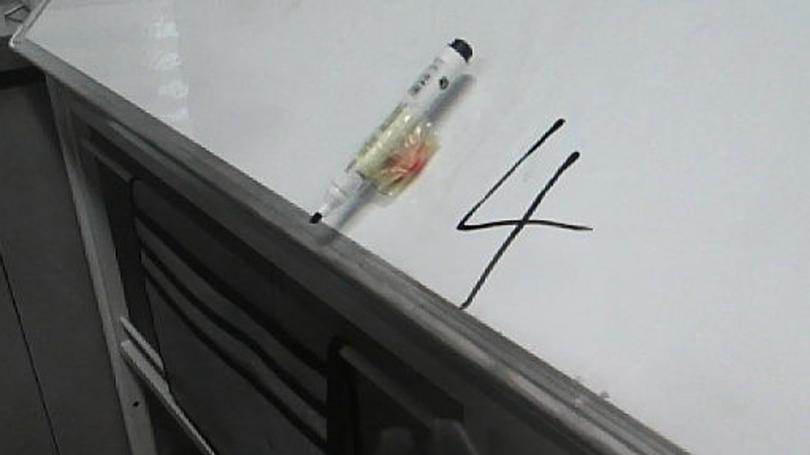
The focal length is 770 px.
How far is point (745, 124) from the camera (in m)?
0.334
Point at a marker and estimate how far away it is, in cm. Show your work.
Pixel: (401, 137)
Opposite edges: (380, 125), (426, 162)
Size in the image = √((426 − 380)² + (162 − 125)²) = 59 px
Physical size ≈ 3.2 cm
Distance from the camera = focal length × physical size / size in the image = 770 × 3.2 / 59 = 41.8 cm
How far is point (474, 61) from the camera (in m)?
0.445
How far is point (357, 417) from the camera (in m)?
0.599
